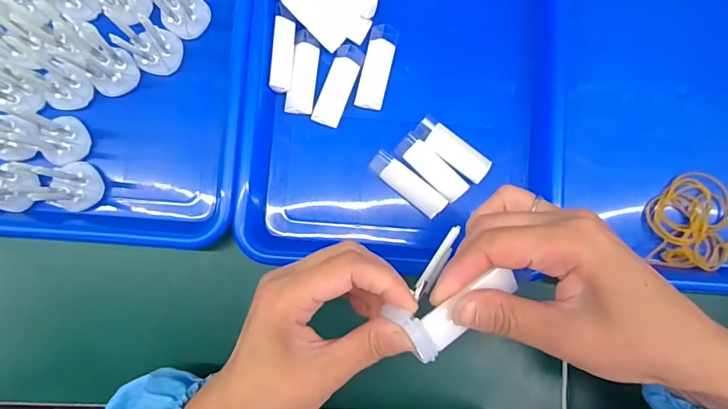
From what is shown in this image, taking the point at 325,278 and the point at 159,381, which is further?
the point at 159,381

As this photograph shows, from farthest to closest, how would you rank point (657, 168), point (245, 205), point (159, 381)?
1. point (657, 168)
2. point (245, 205)
3. point (159, 381)

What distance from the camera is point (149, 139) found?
0.351 m

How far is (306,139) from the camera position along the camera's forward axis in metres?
0.350

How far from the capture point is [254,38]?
12.97 inches

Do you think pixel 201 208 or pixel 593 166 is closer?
pixel 201 208

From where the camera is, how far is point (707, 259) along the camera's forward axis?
0.353 metres

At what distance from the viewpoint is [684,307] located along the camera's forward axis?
19.4cm

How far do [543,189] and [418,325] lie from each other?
0.595 feet

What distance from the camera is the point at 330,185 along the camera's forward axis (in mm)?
350

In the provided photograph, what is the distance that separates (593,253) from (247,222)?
23.2cm

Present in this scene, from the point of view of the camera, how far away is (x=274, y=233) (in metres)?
0.342

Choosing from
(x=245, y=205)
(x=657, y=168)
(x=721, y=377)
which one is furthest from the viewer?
(x=657, y=168)

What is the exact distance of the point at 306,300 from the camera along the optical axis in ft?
0.692

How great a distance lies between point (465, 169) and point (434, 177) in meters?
0.025

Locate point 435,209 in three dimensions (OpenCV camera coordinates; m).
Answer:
(0.057, 0.004, 0.340)

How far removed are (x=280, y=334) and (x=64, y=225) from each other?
236mm

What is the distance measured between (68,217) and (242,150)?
152mm

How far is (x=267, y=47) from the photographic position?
332 mm

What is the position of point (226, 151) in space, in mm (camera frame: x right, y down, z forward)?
(-104, -40, 325)

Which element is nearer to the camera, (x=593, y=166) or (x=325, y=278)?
(x=325, y=278)

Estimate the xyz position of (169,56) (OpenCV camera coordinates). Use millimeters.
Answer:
(-155, -118, 342)

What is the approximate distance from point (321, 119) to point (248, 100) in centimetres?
5.8
